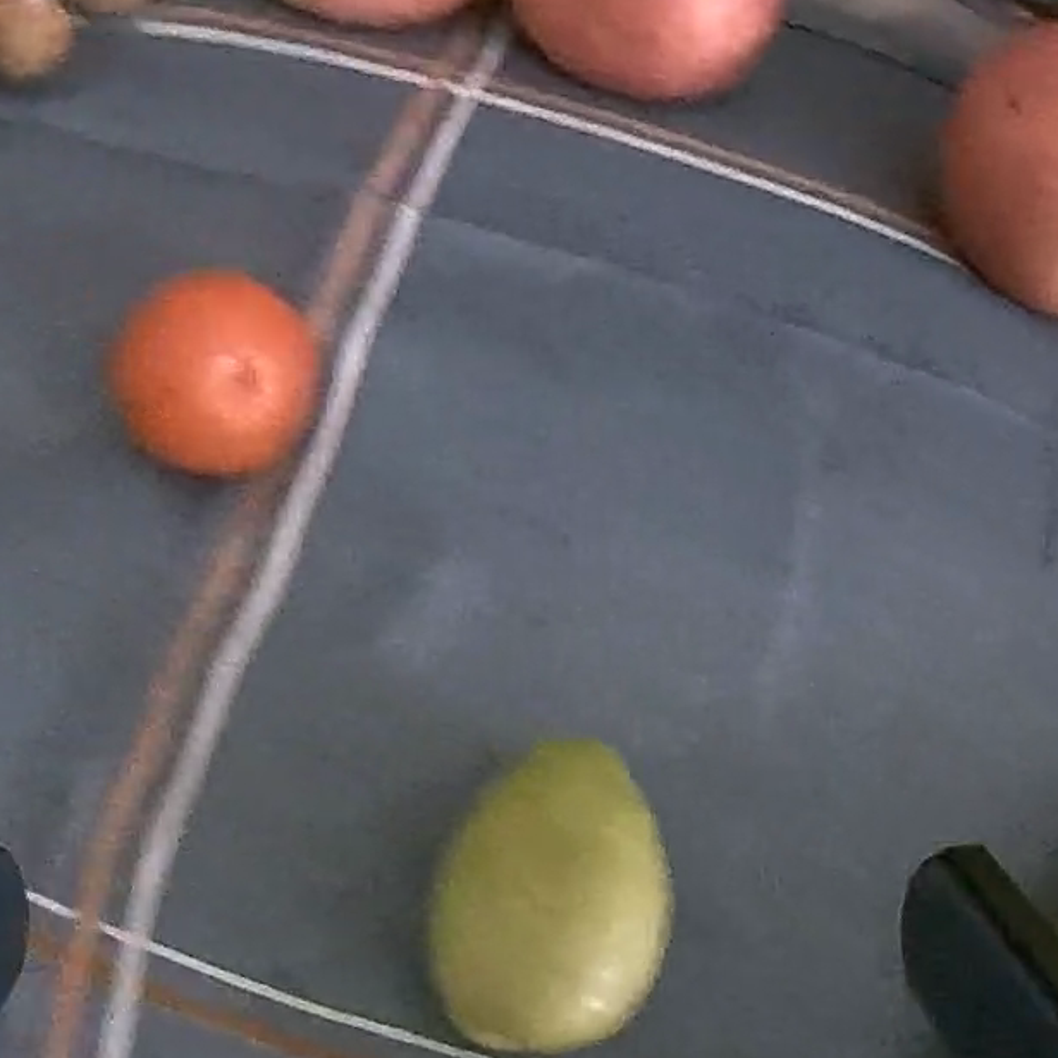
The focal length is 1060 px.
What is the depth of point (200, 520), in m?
0.201
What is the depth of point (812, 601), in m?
0.207
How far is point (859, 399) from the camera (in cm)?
23.0
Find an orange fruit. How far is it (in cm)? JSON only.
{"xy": [212, 360], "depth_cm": 18.5}
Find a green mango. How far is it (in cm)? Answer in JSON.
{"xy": [546, 912], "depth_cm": 14.9}
